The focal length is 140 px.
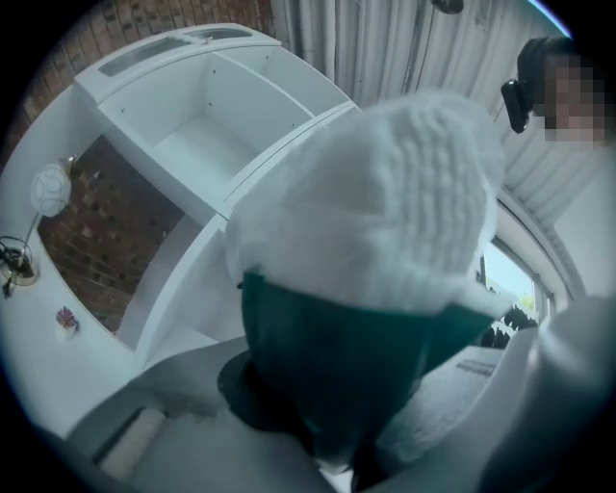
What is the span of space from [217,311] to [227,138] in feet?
1.81

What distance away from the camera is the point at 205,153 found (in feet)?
1.15

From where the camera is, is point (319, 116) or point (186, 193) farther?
point (319, 116)

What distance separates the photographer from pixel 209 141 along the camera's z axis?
1.166 feet

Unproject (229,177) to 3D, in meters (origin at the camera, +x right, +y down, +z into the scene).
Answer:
(-0.250, -0.219, 0.388)

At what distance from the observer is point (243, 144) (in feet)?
1.35

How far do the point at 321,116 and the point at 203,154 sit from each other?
0.37 meters

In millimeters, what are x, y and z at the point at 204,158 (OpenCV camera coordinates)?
(-331, -281, 350)

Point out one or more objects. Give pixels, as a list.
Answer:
- pack [375, 213]

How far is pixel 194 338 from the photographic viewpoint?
0.863ft

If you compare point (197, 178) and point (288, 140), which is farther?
point (197, 178)

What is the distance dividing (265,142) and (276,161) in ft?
0.90

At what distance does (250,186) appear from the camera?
0.19 meters

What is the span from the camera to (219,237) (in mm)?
175

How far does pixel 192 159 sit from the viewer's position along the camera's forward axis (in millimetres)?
330

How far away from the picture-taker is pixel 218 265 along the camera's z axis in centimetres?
35.0

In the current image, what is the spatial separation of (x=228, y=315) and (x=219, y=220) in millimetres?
308

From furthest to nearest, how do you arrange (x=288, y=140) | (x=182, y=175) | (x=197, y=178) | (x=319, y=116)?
(x=197, y=178) > (x=319, y=116) > (x=288, y=140) > (x=182, y=175)
